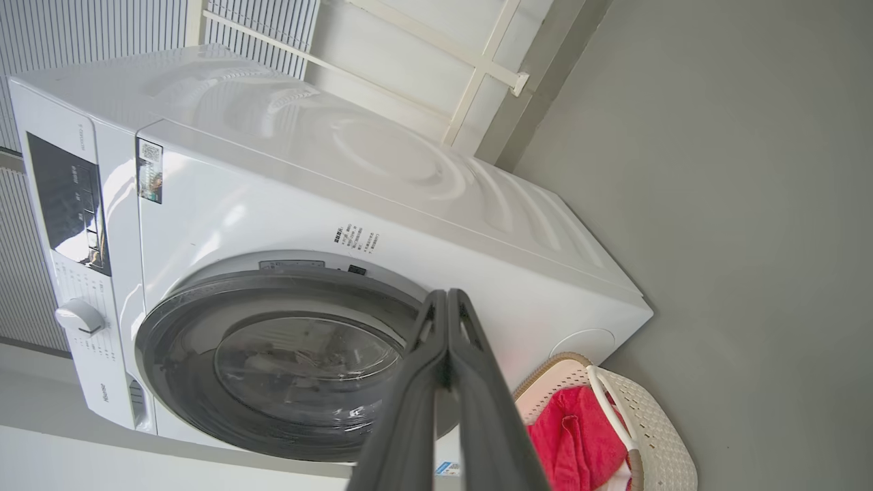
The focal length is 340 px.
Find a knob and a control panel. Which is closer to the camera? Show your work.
Knob: pixel (78, 317), depth ~ 43.9 cm
Control panel: pixel (65, 197), depth ~ 35.9 cm
Depths: 35.9 < 43.9
Closer to the camera: control panel
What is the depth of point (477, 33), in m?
1.132
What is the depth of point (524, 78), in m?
1.163
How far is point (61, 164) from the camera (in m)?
0.339
